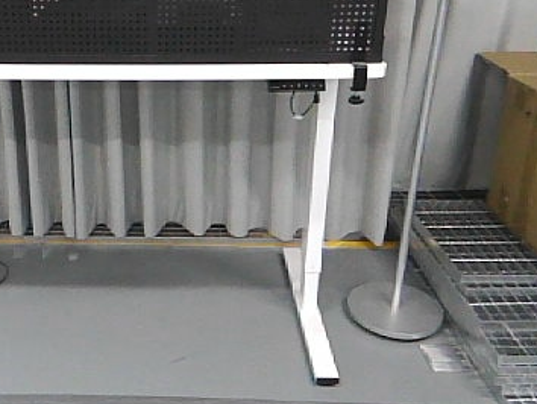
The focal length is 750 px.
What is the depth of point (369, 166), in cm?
251.6
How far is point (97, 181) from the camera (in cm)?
255.6
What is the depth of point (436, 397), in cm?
193.4
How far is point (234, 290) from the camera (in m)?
2.424
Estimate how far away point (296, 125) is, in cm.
242.5
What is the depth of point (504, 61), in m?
2.469
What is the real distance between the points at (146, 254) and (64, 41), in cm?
108.3
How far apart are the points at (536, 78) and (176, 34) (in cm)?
125.3
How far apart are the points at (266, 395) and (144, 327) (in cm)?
42.6
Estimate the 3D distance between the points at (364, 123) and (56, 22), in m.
1.250
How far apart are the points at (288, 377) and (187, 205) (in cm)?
77.4
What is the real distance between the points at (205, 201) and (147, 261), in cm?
29.7
